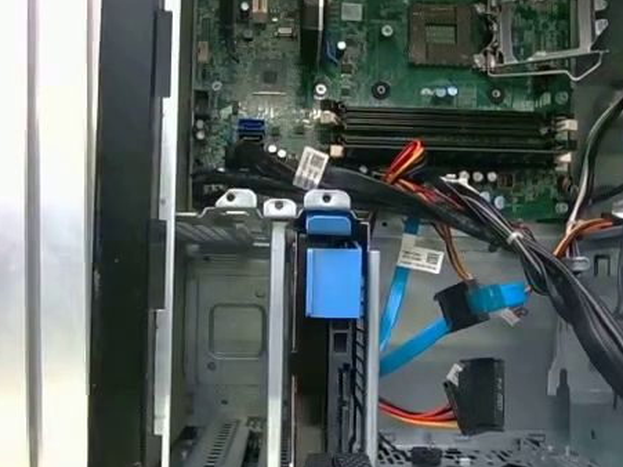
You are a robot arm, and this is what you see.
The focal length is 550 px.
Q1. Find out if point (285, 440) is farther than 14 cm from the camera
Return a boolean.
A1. True

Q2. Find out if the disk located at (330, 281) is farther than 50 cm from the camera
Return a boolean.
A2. False

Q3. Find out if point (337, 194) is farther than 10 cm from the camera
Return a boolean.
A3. True

